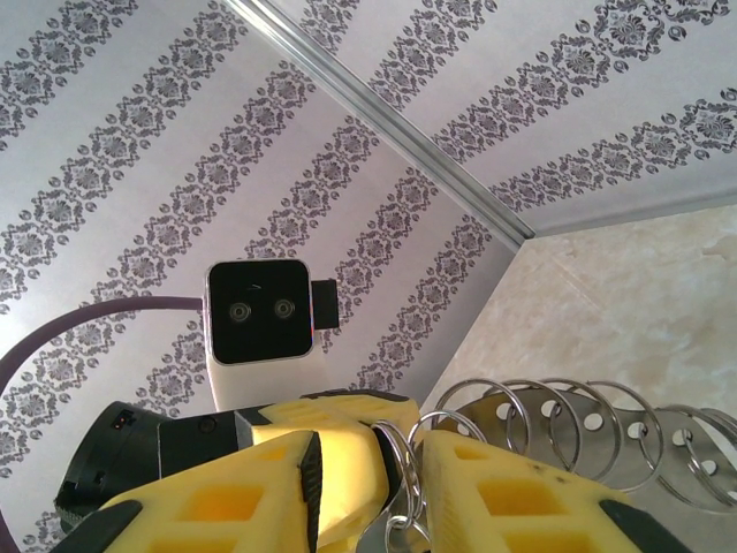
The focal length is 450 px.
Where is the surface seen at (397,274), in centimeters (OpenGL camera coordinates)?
(5.0, 1.1, -78.3)

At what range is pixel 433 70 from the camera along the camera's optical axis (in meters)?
0.617

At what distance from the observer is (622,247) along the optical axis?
0.558 m

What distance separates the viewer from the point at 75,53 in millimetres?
645

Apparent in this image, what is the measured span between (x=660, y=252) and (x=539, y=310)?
17.0 cm

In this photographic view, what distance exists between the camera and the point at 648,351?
43.0 centimetres

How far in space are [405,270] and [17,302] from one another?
0.578m

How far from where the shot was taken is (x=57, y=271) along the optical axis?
63.5 centimetres

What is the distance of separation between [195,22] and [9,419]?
63.7cm

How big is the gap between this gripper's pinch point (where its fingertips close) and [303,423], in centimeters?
3.6

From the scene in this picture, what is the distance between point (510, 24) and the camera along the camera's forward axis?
484 mm

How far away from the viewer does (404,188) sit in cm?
78.9

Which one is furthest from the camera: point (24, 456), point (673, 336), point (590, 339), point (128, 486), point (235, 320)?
point (24, 456)

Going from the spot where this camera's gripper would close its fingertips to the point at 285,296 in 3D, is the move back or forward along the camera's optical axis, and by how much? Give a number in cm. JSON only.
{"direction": "forward", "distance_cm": 10.1}

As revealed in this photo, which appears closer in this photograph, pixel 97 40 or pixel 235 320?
pixel 235 320

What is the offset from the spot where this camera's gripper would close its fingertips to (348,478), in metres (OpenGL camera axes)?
(-0.005, -0.010, -0.011)

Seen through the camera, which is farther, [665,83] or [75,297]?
[75,297]

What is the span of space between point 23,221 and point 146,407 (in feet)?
1.025

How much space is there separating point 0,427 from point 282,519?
0.758m

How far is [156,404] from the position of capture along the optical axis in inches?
26.41

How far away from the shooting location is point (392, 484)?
0.104 metres

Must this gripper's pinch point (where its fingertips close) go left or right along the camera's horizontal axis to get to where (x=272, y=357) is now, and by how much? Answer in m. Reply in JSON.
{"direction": "left", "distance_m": 0.041}

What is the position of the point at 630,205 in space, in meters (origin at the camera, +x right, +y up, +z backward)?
(0.352, 0.102, -0.604)

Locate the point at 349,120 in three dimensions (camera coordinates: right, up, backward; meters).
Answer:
(-0.032, 0.271, -0.762)

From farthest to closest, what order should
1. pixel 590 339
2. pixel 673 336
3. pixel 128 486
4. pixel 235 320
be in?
pixel 590 339 > pixel 673 336 > pixel 128 486 > pixel 235 320

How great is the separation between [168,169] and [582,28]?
1.871 feet

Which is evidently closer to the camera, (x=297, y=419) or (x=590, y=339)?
(x=297, y=419)
